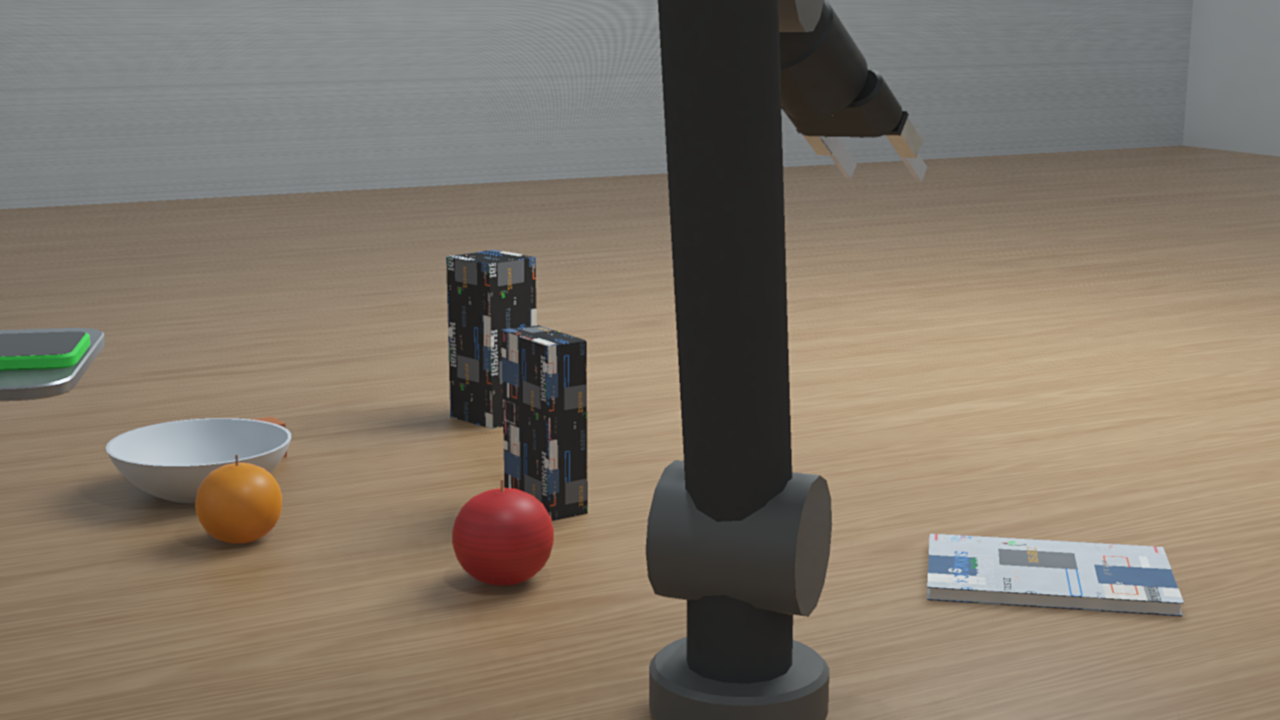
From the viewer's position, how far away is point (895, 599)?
4.337ft

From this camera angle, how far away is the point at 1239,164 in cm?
458.0

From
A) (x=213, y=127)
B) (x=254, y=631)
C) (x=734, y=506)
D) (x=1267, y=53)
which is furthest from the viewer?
(x=1267, y=53)

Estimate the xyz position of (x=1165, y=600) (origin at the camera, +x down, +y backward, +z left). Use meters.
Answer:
(0.186, -1.288, -0.407)

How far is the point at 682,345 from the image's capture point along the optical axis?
40.38 inches

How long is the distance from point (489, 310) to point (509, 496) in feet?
1.63

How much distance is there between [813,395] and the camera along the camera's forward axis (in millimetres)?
1984

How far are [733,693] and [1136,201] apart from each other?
2.98m

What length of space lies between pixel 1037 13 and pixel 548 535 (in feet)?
12.58

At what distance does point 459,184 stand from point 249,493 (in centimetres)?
274.6

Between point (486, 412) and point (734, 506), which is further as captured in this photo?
point (486, 412)

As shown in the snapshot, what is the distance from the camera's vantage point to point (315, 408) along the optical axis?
1922 mm

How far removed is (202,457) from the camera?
1.66m

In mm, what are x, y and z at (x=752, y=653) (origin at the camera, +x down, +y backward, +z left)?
(189, -1073, -73)

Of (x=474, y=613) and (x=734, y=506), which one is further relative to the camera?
(x=474, y=613)

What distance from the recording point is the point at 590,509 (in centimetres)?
155.0

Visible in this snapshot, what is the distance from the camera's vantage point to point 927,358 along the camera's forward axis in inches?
85.89
